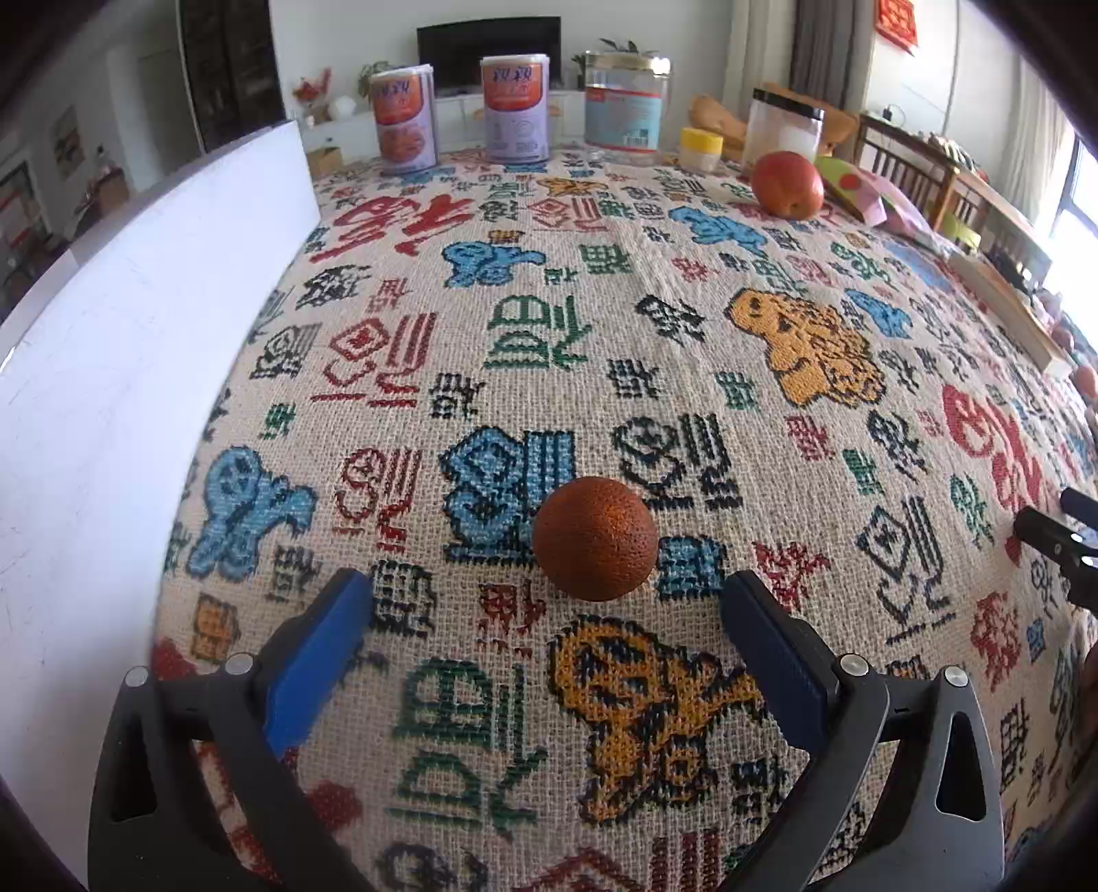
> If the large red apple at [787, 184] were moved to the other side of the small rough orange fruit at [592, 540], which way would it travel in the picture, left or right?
left
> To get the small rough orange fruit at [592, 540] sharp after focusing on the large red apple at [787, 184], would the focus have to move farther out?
no
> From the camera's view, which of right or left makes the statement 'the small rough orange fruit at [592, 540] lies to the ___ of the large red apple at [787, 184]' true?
left
